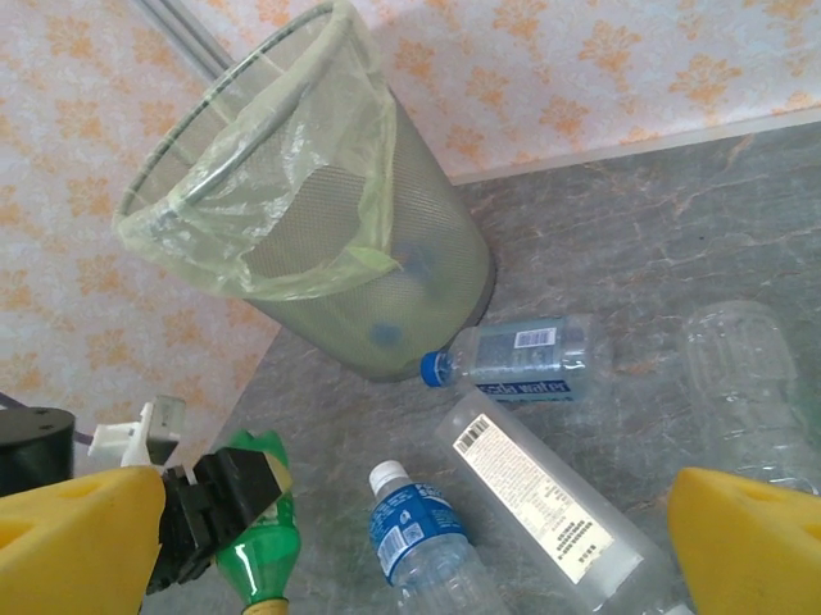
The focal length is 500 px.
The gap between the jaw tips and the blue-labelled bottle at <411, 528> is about 28cm.
